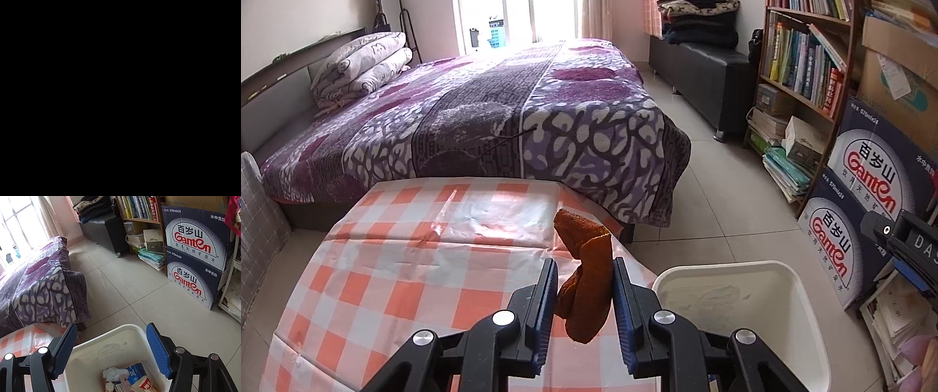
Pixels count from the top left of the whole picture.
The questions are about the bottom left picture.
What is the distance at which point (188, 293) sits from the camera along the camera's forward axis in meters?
0.658

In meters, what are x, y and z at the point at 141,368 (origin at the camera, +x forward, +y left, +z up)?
(0.427, -0.087, -0.287)

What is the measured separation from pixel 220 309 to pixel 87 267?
1153 mm

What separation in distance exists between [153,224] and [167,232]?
0.392 metres

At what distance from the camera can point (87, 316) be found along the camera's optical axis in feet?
1.750

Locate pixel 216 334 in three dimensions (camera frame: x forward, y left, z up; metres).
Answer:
(0.443, -0.449, -0.185)

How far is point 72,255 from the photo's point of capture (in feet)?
5.372

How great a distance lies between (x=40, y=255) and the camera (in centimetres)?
80.7

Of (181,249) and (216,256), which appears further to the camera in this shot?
(181,249)

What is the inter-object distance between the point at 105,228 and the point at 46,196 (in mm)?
1717

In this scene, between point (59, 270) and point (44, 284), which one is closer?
point (44, 284)

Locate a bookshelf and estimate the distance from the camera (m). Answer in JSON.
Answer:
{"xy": [133, 200], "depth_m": 0.732}

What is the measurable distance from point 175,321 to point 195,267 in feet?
0.912

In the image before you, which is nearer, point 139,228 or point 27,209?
point 139,228

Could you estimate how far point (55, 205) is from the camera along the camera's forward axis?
162.7cm

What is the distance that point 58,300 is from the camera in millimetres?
443

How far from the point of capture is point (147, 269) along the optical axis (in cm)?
93.6

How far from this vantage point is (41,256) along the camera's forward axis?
2.583 feet
